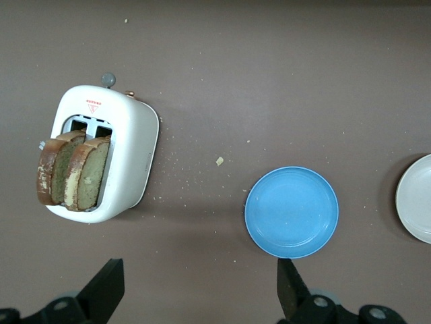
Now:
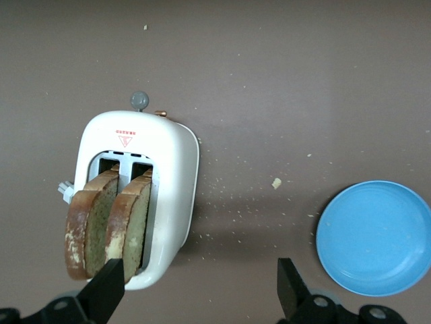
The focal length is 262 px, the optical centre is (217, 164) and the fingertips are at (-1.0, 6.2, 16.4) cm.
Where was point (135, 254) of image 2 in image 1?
[90, 192]
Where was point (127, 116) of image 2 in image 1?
[96, 90]
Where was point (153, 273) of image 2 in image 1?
[104, 211]
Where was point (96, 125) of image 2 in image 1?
[71, 94]
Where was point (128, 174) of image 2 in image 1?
[93, 134]
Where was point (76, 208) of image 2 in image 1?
[47, 149]
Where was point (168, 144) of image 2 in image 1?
[125, 115]
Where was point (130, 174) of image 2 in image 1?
[94, 134]
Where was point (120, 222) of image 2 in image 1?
[78, 162]
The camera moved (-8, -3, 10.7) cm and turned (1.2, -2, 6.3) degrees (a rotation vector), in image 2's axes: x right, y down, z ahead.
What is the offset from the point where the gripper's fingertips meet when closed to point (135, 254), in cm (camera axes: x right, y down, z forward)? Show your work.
In image 1: (90, 192)
Lens distortion: small
With the camera's turn undone = (90, 192) rotated by (-1.2, 2, -6.3) degrees = (105, 210)
Disparity in y = 210 - 254 = -44 px
Pixels from centre = 210 - 164 = 46 px
Depth = (focal length · move down - pixels from centre · move ahead) / disparity = (262 · (-3) - 46 · 10.7) / (-44) = (-786 - 492.2) / (-44) = -1278.2 / (-44) = 29.1 cm
Right of the camera = (x - centre x) · depth / focal length = (135 - 217) · 29.1 / 262 = -9.1 cm
Down from the camera = (y - centre y) · depth / focal length = (254 - 164) · 29.1 / 262 = 10.0 cm
From the fingertips = (right, down, depth) - fingertips = (-9.1, 10.0, 29.1) - (-1.0, 6.2, 16.4) = (-8.1, 3.8, 12.7) cm
Is that point where the fingertips would close? no
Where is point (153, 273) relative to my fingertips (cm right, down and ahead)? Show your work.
In image 1: (104, 211)
Lens distortion: small
With the camera's turn undone = (104, 211) rotated by (-1.2, 2, -6.3) degrees = (120, 228)
Disparity in y = 228 - 273 = -45 px
Pixels from centre = 228 - 164 = 64 px
Depth = (focal length · move down - pixels from centre · move ahead) / disparity = (262 · (-3) - 64 · 10.7) / (-45) = (-786 - 684.8) / (-45) = -1470.8 / (-45) = 32.7 cm
Right of the camera = (x - centre x) · depth / focal length = (153 - 217) · 32.7 / 262 = -8.0 cm
Down from the camera = (y - centre y) · depth / focal length = (273 - 164) · 32.7 / 262 = 13.6 cm
From the fingertips = (right, down, depth) - fingertips = (-8.0, 13.6, 32.7) - (-1.0, 6.2, 16.4) = (-7.0, 7.4, 16.3) cm
Is that point where the fingertips would close? no
